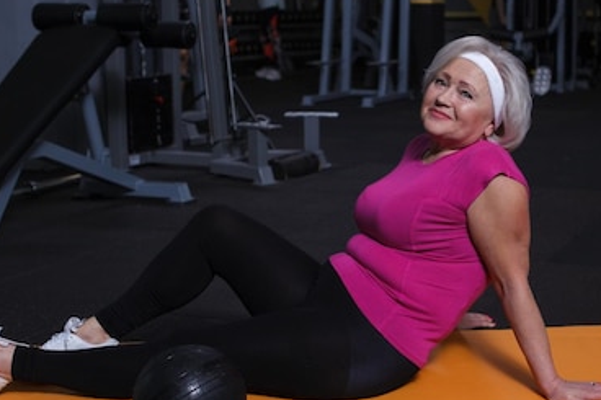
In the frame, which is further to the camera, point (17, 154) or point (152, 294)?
point (17, 154)

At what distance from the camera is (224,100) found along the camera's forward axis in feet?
15.2

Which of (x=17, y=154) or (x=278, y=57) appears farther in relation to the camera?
(x=278, y=57)

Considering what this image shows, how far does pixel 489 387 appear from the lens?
1980 millimetres

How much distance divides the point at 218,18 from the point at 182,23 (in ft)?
2.76

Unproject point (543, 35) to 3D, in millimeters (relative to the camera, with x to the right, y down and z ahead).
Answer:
(2025, -1378, 8574)

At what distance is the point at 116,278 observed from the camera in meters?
2.98

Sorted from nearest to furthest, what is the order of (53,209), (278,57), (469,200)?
(469,200) → (53,209) → (278,57)

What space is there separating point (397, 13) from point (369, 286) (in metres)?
7.04

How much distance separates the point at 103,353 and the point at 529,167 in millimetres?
3402

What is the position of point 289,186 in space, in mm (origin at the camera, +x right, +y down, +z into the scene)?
(-45, -56, 4432)

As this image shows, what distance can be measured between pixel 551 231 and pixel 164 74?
6.55ft

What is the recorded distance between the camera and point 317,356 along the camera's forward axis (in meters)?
1.79

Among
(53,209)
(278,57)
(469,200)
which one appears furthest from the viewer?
(278,57)

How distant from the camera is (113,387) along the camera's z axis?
1862 mm

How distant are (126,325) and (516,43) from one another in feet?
21.9

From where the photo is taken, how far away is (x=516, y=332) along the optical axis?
179 cm

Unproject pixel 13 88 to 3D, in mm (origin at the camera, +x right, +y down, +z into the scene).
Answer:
(-904, -351, 3316)

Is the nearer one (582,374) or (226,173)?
(582,374)

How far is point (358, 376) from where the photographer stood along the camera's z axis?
1.84 m

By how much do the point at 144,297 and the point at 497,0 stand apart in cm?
830

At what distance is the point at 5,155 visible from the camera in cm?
306

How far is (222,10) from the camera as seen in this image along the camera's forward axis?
4.61m
